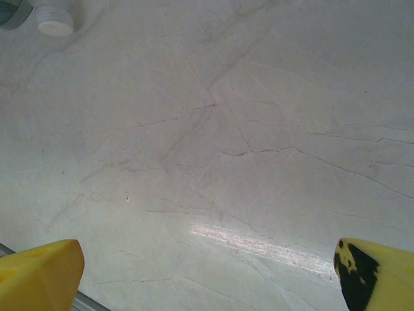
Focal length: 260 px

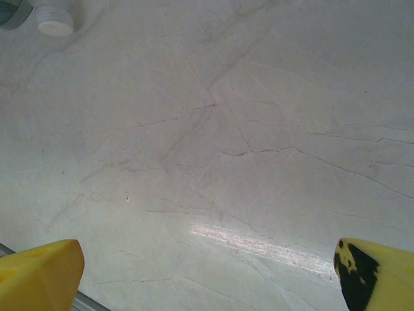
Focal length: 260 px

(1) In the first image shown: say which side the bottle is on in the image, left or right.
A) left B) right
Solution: A)
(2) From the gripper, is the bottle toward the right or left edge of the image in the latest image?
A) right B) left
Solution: B)
